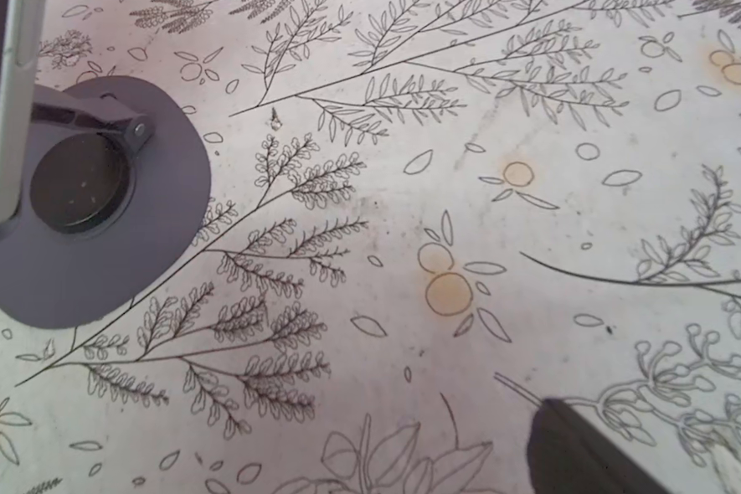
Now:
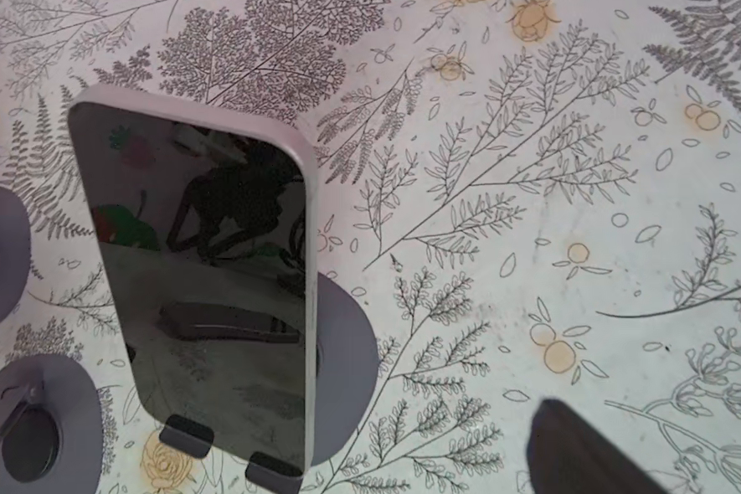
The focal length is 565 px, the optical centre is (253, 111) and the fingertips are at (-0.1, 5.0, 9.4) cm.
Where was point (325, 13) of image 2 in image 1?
out of view
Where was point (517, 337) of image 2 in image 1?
[399, 252]
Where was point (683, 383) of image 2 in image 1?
[621, 384]
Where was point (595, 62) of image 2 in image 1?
out of view
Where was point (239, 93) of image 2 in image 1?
out of view
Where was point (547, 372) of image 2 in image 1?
[424, 308]
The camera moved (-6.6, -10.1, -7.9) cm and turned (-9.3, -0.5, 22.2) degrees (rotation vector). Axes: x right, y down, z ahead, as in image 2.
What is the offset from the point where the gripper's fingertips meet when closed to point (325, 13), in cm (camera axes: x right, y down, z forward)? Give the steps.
Match in image 1: out of view, so can't triangulate
Depth ≈ 32.4 cm
Right of the camera ≈ 4.1 cm
Down from the camera ≈ -5.2 cm
From the fingertips = (right, down, depth) − fingertips = (4.1, -5.2, 32.4) − (-0.1, 5.0, 9.4) = (4.2, -10.2, 23.0) cm
Would closing now pinch that exact spot? no
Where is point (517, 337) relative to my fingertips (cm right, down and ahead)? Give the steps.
Match in image 1: (399, 252)
Lens distortion: small
Without the rotation = (399, 252) rotated by (9.3, 0.5, -22.2) degrees = (426, 95)
Disparity in y = 95 − 337 = -242 px
Pixels from centre = 95 − 111 = -16 px
Depth = (focal length × move down − pixels from centre × move ahead) ÷ disparity = (565 × (-10.1) − (-16) × (-7.9)) ÷ (-242) = (-5706.5 − 126.4) ÷ (-242) = -5832.9 ÷ (-242) = 24.1 cm
Right of the camera ≈ 11.3 cm
Down from the camera ≈ 9.1 cm
From the fingertips = (right, down, depth) − fingertips = (11.3, 9.1, 24.1) − (-0.1, 5.0, 9.4) = (11.4, 4.1, 14.7) cm
Would closing now pinch that exact spot? no
